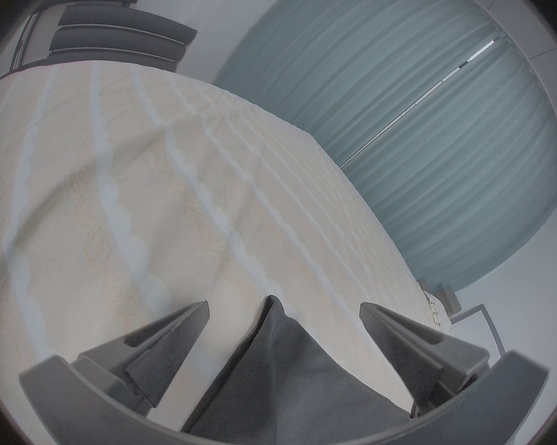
Camera distance of point x=323, y=108 (cm)?
=> Around 114 cm.
Tell me the distance between the camera and point x=347, y=101. Answer in cm.
=> 103 cm or so.
Work out how far point x=329, y=97 is from point x=323, y=108. Answer in cm.
=> 11 cm
How long would a straight line from point x=239, y=249 to point x=347, y=101 be (cm)?
=> About 142 cm apart.
If I drew a straight line from point x=269, y=159 to point x=157, y=229, how long would it be (cm)?
=> Estimated: 25 cm.
